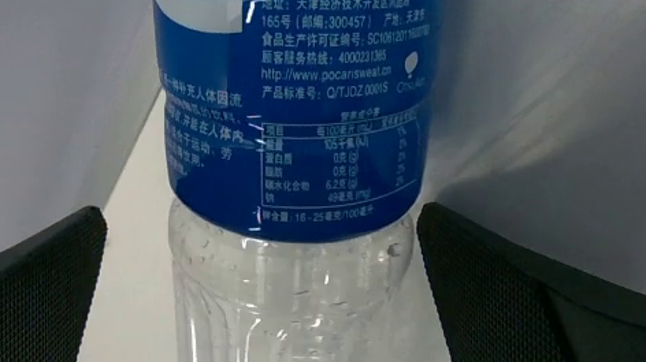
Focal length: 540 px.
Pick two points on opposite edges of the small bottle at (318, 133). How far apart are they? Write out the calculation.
Real size ~ 5.6 cm
Opposite edges: (166, 133), (427, 133)
Size in pixels = 427 - 166 = 261 px
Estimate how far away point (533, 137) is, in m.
0.127
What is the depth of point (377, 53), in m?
0.097
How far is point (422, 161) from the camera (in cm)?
11.8
